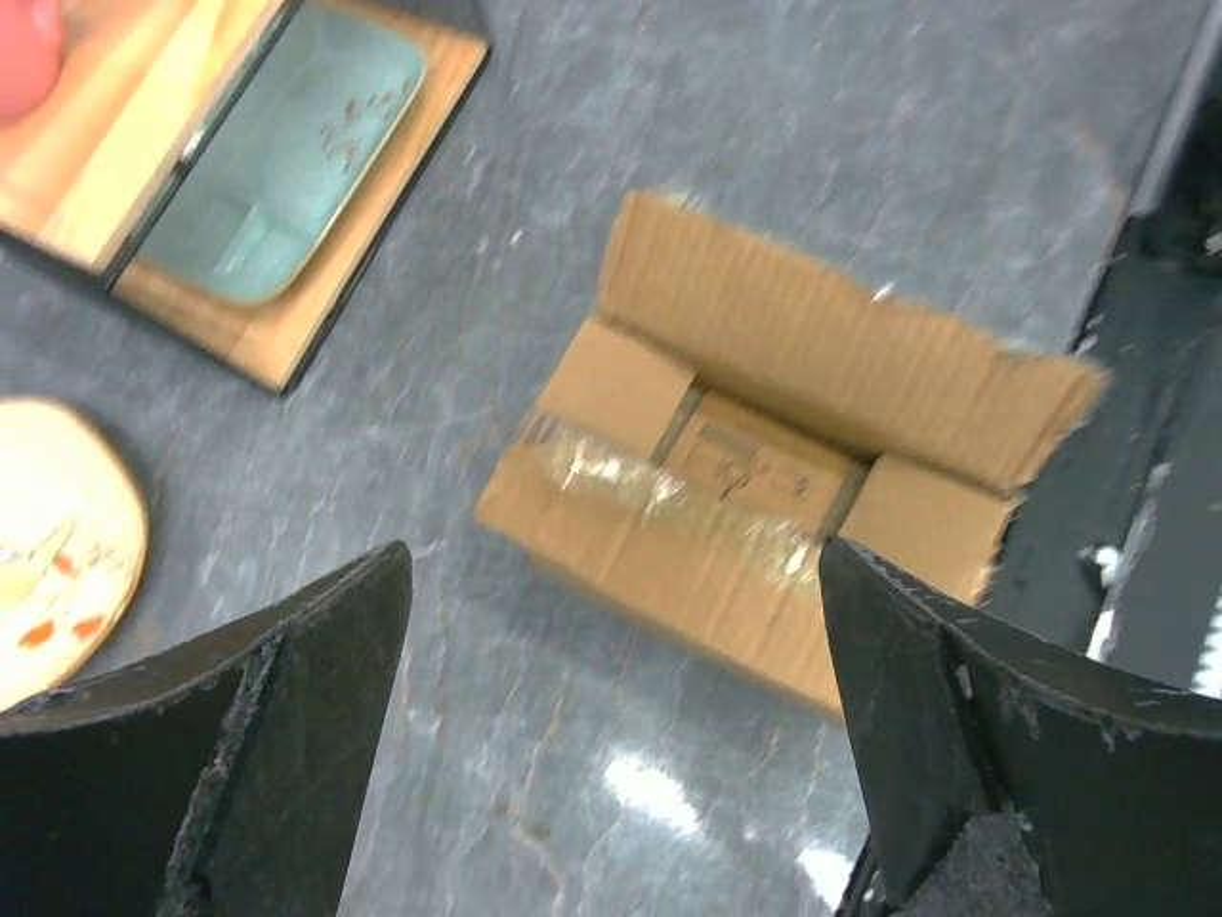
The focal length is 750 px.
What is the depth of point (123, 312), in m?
0.503
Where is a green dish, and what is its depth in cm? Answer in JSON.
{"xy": [264, 191], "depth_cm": 50.5}
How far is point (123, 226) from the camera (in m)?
0.345
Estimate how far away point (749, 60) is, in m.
0.524
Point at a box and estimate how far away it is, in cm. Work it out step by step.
Pixel: (745, 405)
Edge pixels: (569, 348), (992, 557)
Size in pixels = √((992 - 569)² + (557 - 348)²) = 472 px
Physical size ≈ 20.0 cm
Depth = focal length × physical size / size in pixels = 750 × 20.0 / 472 = 31.8 cm
